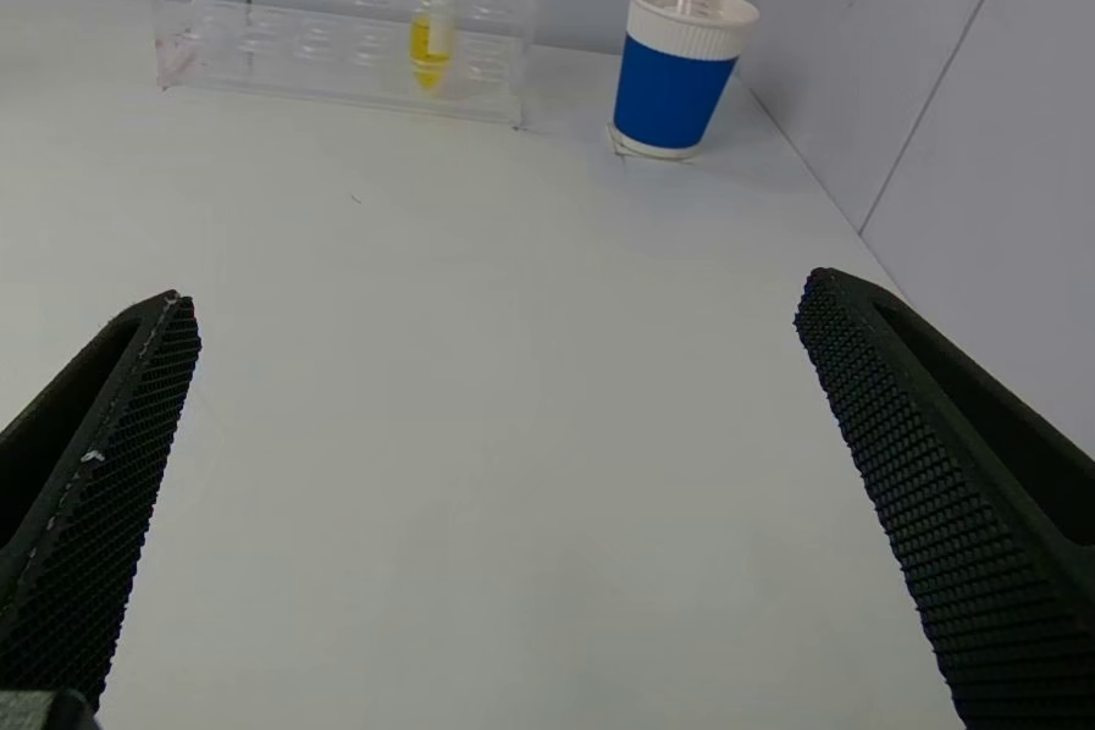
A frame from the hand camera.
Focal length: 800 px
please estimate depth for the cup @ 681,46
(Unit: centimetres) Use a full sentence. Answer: The camera sees the cup @ 681,46 at a depth of 46.1 cm.
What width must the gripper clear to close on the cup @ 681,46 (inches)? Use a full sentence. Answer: To fit around the cup @ 681,46, the fingers should spread 2.5 in.
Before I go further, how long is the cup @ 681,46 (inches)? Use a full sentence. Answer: Based on the photo, the length of the cup @ 681,46 is estimated at 3.5 in.
